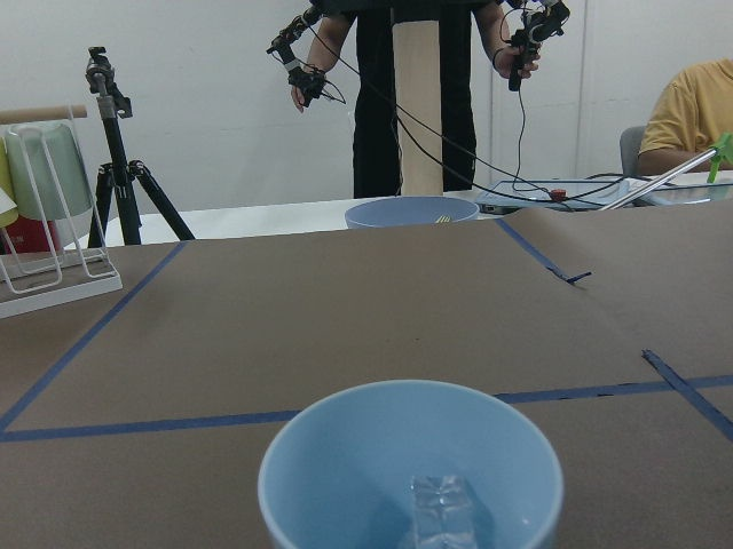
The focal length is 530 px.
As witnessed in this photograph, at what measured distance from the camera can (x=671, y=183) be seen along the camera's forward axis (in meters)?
1.169

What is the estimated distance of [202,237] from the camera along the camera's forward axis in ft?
3.618

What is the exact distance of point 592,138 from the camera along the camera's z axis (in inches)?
100.05

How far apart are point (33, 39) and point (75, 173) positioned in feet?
7.220

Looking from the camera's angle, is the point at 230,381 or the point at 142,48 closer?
the point at 230,381

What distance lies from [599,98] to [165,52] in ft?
6.430

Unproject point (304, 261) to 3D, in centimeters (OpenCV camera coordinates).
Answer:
(-6.8, -1.7, 57.5)

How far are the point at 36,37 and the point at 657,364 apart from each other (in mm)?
2665

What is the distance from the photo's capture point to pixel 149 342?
1.351 ft

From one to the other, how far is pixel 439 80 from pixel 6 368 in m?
1.037

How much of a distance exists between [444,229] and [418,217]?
0.703 feet

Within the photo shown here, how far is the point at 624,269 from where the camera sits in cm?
49.1

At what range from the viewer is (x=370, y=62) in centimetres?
152.1

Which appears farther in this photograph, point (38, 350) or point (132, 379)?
point (38, 350)

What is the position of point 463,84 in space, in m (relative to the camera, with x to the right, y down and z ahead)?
(0.286, -0.576, 1.583)

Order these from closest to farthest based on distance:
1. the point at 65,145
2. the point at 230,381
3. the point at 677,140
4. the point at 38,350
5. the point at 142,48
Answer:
the point at 230,381, the point at 38,350, the point at 65,145, the point at 677,140, the point at 142,48

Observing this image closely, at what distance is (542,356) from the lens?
0.352m

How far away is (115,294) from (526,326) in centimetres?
38.4

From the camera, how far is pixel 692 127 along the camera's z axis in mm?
1502

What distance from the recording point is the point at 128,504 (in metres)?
0.251

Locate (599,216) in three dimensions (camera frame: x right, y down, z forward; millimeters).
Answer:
(289, -76, 662)

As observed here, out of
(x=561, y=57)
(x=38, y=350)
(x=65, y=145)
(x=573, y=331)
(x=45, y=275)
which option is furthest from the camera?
(x=561, y=57)

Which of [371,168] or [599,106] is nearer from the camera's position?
[371,168]
